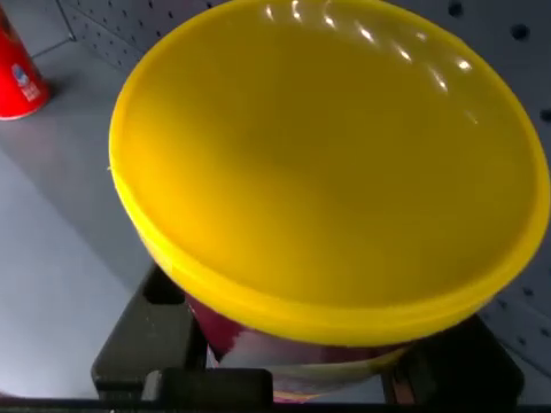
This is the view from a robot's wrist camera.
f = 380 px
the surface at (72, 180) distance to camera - 33.0 centimetres.
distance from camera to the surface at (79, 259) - 28.4 centimetres.
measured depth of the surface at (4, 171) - 33.3 centimetres.
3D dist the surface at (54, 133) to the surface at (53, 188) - 7.4 centimetres.
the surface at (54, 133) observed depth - 36.4 centimetres.
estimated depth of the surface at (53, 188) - 32.4 centimetres.
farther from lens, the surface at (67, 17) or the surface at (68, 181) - The surface at (67, 17).
